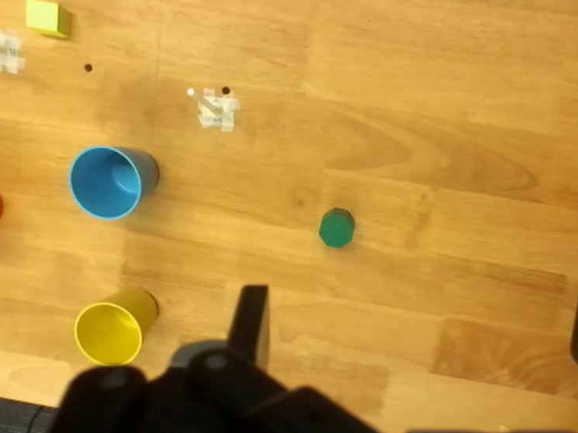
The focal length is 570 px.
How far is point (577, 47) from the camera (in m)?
0.607
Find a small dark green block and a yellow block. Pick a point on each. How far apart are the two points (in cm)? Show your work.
Small dark green block: at (337, 228), depth ~ 63.7 cm
Yellow block: at (46, 19), depth ~ 61.1 cm
Difference across the image ~ 38.3 cm
Depth difference = 63.7 - 61.1 = 2.6 cm
Total distance = sqrt(difference across the image**2 + depth difference**2) = sqrt(38.3**2 + 2.6**2) = 38.4 cm
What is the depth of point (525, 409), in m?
0.716
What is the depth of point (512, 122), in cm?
63.0
